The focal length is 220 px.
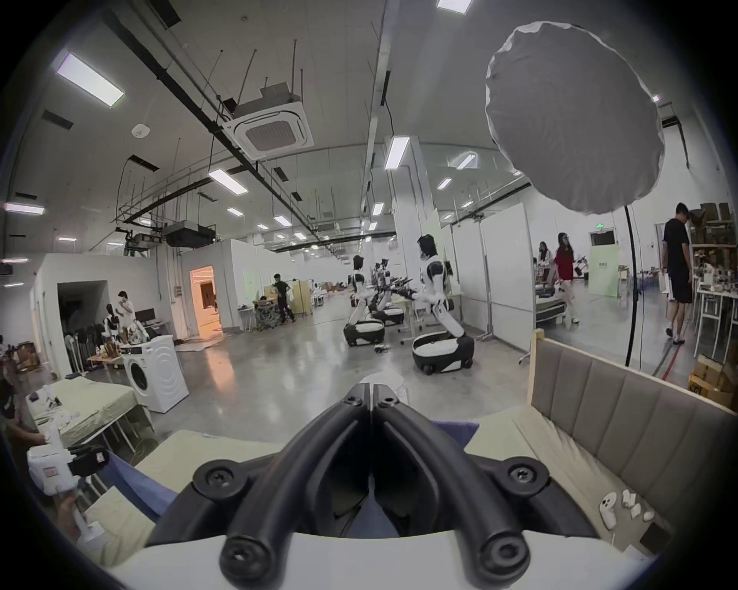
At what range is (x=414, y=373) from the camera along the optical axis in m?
2.412

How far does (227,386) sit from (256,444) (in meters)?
2.274

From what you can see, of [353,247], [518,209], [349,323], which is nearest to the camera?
[518,209]

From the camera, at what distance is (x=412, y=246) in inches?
229.99

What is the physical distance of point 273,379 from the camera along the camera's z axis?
2741 millimetres

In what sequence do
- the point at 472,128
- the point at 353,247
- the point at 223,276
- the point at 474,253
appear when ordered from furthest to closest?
1. the point at 353,247
2. the point at 223,276
3. the point at 472,128
4. the point at 474,253

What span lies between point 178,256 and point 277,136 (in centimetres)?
653.3

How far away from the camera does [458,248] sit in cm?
374.1

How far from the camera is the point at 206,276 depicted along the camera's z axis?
630.8cm

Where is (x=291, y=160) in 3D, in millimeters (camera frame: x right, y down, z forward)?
(-2404, -4186, 5701)

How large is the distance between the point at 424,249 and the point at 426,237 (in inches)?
5.42

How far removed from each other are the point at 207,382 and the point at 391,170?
6.590 m

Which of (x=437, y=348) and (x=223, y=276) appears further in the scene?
(x=223, y=276)

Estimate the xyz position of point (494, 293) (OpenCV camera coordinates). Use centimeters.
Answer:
(180.2, -3.2, 280.7)

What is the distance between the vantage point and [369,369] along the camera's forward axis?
2763 millimetres

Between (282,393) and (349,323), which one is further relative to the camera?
(349,323)

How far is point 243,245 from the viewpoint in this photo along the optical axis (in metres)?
6.859

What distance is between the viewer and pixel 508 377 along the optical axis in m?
1.851

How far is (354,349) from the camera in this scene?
3666 millimetres

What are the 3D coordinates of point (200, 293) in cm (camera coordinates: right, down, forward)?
(-604.5, -8.0, 633.4)

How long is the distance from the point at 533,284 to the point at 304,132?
11.259ft

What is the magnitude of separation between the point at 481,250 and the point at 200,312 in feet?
27.874
